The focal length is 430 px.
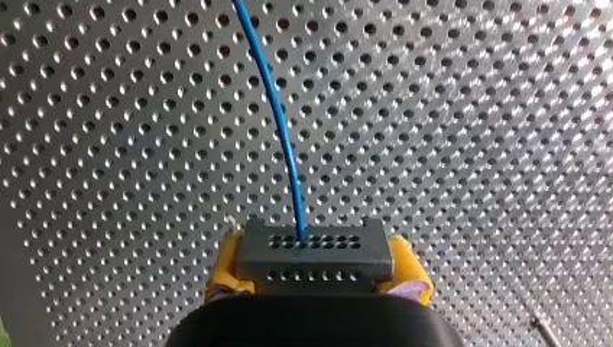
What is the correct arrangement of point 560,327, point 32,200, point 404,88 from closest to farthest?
point 404,88 → point 32,200 → point 560,327

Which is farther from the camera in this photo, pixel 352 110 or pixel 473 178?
pixel 473 178

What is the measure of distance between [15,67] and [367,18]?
24.5 centimetres

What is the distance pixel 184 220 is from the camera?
37.8cm

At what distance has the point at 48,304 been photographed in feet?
1.363

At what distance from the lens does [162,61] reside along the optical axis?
30.4 centimetres

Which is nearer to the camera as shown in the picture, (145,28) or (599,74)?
(145,28)

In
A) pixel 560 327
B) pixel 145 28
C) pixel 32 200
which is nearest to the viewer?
pixel 145 28

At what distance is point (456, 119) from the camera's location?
0.348 m

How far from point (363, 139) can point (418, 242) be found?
4.91 inches

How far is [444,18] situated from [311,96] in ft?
0.350

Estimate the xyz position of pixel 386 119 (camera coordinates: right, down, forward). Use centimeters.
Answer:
(6.1, -5.2, 34.1)

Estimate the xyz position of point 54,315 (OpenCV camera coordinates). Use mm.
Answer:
(-247, 127, 424)

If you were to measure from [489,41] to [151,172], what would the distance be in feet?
0.908

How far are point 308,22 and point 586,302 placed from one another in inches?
16.70

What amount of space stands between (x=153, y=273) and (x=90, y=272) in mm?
56

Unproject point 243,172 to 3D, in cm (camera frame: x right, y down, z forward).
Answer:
(-5.3, -1.1, 35.6)

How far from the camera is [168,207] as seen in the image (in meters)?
0.371

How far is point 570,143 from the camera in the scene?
367 millimetres

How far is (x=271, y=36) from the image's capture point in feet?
0.991

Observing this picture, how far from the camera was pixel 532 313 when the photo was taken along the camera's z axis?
1.565ft

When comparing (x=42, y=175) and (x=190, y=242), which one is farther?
(x=190, y=242)

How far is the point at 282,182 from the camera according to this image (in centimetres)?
36.4
